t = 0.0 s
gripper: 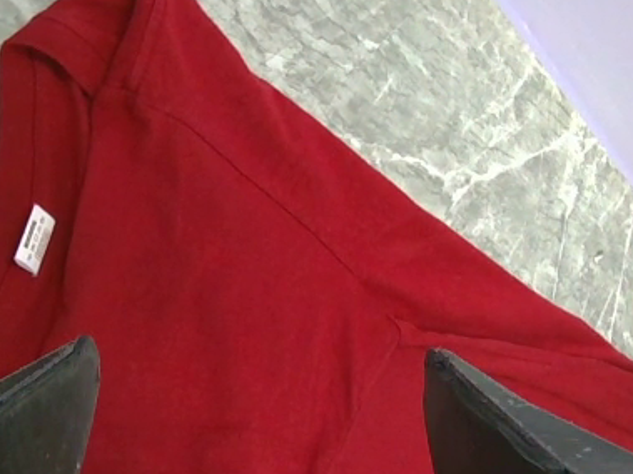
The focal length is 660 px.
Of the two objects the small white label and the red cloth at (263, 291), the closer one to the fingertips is the small white label.
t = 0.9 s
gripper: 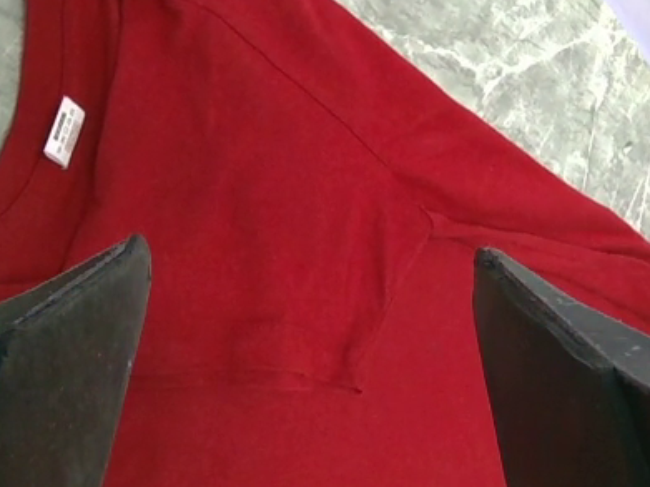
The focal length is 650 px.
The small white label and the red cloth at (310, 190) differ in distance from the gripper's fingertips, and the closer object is the small white label.
